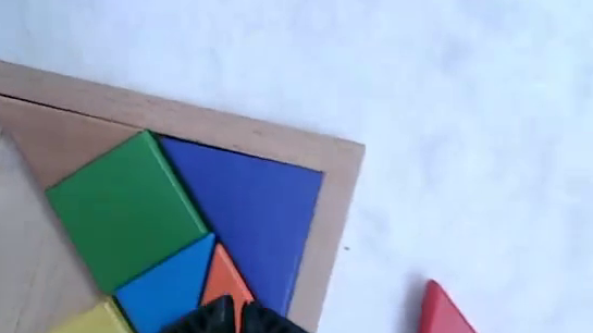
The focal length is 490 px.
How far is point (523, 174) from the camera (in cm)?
14.5
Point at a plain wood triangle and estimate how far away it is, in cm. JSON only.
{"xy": [56, 140], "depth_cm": 14.1}
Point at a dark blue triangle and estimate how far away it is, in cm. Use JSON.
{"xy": [250, 218], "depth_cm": 14.0}
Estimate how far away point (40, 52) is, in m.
0.15
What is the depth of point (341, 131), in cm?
14.6
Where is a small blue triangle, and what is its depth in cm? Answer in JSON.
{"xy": [169, 287], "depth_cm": 14.2}
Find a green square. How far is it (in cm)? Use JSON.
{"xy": [125, 210], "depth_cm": 14.1}
